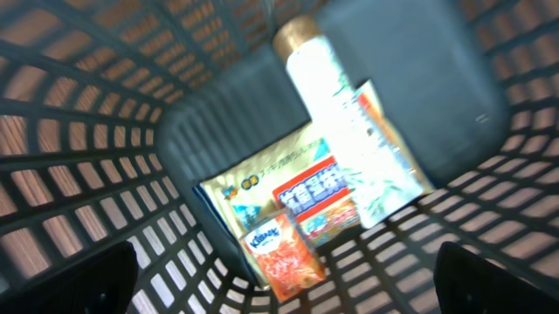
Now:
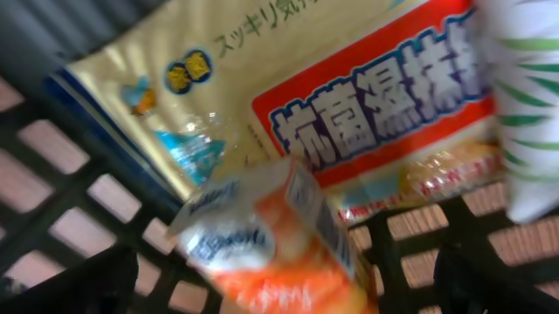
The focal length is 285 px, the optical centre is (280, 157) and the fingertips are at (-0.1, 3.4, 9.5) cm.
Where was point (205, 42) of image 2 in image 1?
[257, 172]
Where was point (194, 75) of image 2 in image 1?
[252, 183]
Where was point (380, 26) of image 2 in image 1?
[311, 166]
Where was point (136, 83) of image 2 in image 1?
[228, 187]
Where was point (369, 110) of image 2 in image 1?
[311, 192]
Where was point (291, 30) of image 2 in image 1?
[284, 168]
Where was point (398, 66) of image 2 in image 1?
[317, 178]
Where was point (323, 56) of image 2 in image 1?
[295, 175]
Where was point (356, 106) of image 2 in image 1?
[306, 191]
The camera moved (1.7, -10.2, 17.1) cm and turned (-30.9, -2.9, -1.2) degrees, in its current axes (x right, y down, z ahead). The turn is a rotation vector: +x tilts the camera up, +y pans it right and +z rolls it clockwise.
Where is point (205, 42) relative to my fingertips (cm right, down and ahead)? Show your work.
Same point in image 1: (257, 172)
Lens distortion: small
With the camera's turn undone = (257, 172) rotated by (30.9, 2.9, 1.2) degrees = (271, 6)
Shift in x = 271 − 205 = 66 px
Pixels from centre = 271 − 280 = -9 px
Depth = (focal length × move right − pixels from centre × move ahead) / shift = (285 × 1.7 − (-9) × 17.1) / 66 = (484.5 − (-153.9)) / 66 = 638.4 / 66 = 9.7 cm
Right of the camera = (x − centre x) × depth / focal length = (205 − 280) × 9.7 / 285 = -2.6 cm
Down from the camera = (y − centre y) × depth / focal length = (42 − 157) × 9.7 / 285 = -3.9 cm
Offset = (right, down, depth) − fingertips = (-2.6, -3.9, 9.7) − (-0.1, 3.4, 9.5) = (-2.5, -7.3, 0.2) cm
Between the fingers? no
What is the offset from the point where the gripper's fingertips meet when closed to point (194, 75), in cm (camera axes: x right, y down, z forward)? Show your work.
Same point in image 1: (252, 183)
Lens distortion: small
With the camera's turn undone = (252, 183) rotated by (30.9, 2.9, 1.2) degrees = (266, 20)
Shift in x = 266 − 194 = 72 px
Pixels from centre = 266 − 280 = -14 px
Depth = (focal length × move right − pixels from centre × move ahead) / shift = (285 × 1.7 − (-14) × 17.1) / 72 = (484.5 − (-239.4)) / 72 = 723.9 / 72 = 10.1 cm
Right of the camera = (x − centre x) × depth / focal length = (194 − 280) × 10.1 / 285 = -3.0 cm
Down from the camera = (y − centre y) × depth / focal length = (75 − 157) × 10.1 / 285 = -2.9 cm
Offset = (right, down, depth) − fingertips = (-3.0, -2.9, 10.1) − (-0.1, 3.4, 9.5) = (-2.9, -6.3, 0.6) cm
Between the fingers? no
